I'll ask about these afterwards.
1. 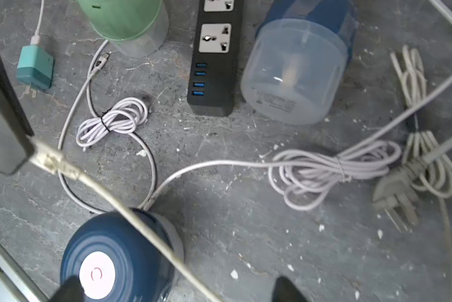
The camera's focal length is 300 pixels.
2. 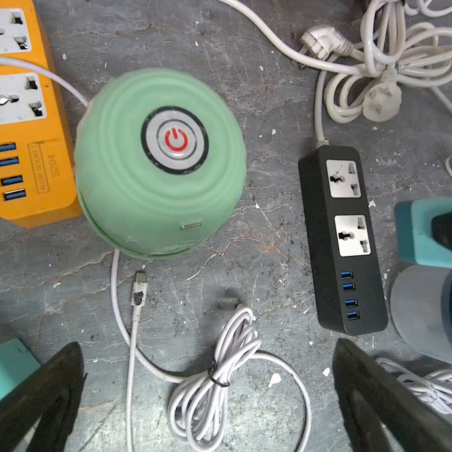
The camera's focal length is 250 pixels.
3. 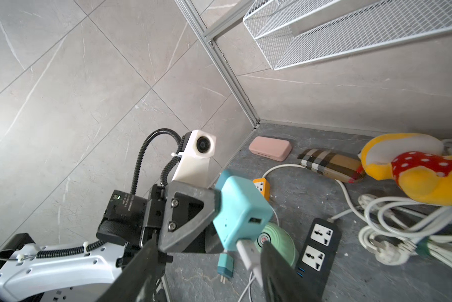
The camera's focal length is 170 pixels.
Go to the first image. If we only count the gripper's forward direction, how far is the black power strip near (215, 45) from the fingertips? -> about 0.276 meters
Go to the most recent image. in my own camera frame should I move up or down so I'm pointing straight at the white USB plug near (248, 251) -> down
